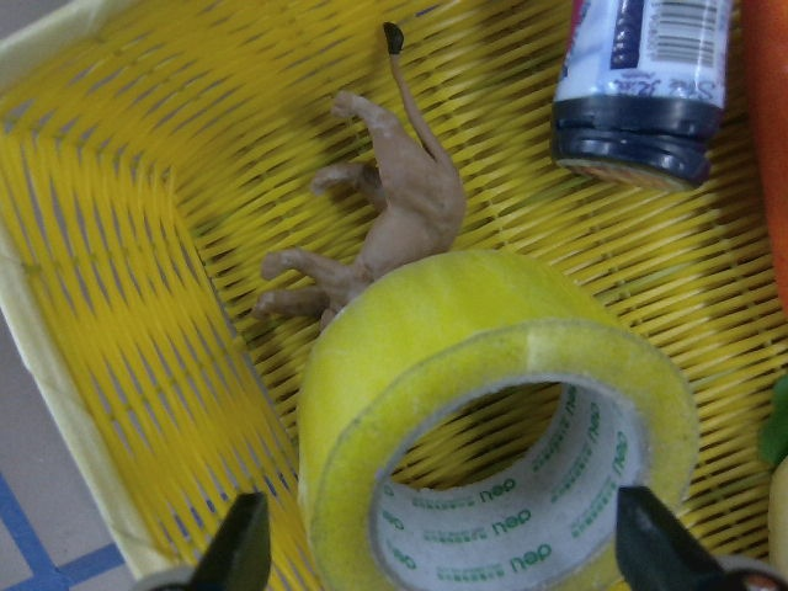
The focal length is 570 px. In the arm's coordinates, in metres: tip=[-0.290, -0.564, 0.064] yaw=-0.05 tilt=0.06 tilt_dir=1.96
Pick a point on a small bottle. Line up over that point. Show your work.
Small bottle: at (638, 104)
Where the gripper would land: (431, 436)
Error right in the picture ≈ 0.058 m
Error up in the picture ≈ 0.110 m
Picture right, in the arm's axes = (cos(yaw), sin(yaw)) = (cos(-0.05), sin(-0.05)) = (0.999, -0.050)
Picture up, in the arm's axes = (-sin(yaw), cos(yaw)) = (0.050, 0.999)
Move = error right · picture right + error up · picture up = 0.058 · (0.999, -0.050) + 0.110 · (0.050, 0.999) = (0.063, 0.107) m
Goal = tip + move = (-0.290, -0.564) + (0.063, 0.107) = (-0.227, -0.457) m
Length of the move = √(0.063² + 0.107²) = 0.124 m
Already lined up (within 0.02 m)? 0.124 ≥ 0.02, so no
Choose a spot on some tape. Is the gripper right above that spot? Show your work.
Tape: at (458, 326)
Where the gripper would land: (431, 436)
Error right in the picture ≈ 0.004 m
Error up in the picture ≈ 0.051 m
Picture right, in the arm's axes = (cos(yaw), sin(yaw)) = (cos(-0.05), sin(-0.05)) = (0.999, -0.050)
Picture up, in the arm's axes = (-sin(yaw), cos(yaw)) = (0.050, 0.999)
Move = error right · picture right + error up · picture up = 0.004 · (0.999, -0.050) + 0.051 · (0.050, 0.999) = (0.007, 0.051) m
Goal = tip + move = (-0.290, -0.564) + (0.007, 0.051) = (-0.283, -0.513) m
Length of the move = √(0.007² + 0.051²) = 0.051 m
Lined up (within 0.02 m)? 0.051 ≥ 0.02, so no
